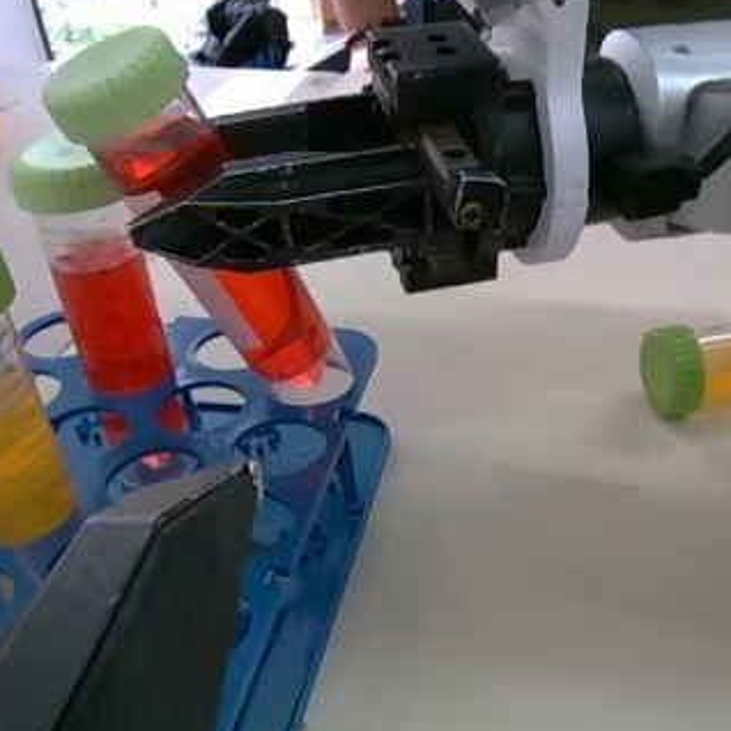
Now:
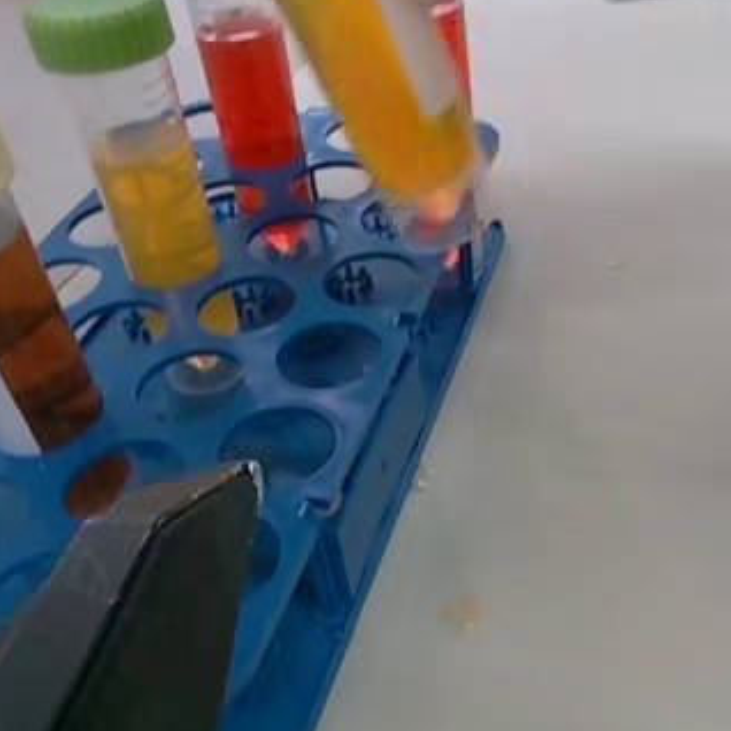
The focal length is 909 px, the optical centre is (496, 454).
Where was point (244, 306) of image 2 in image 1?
hidden
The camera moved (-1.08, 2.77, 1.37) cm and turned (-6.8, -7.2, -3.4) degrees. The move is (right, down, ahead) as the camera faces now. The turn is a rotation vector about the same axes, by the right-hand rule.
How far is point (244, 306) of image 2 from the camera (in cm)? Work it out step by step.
In image 1: hidden, so can't triangulate
Estimated depth ≈ 26.2 cm
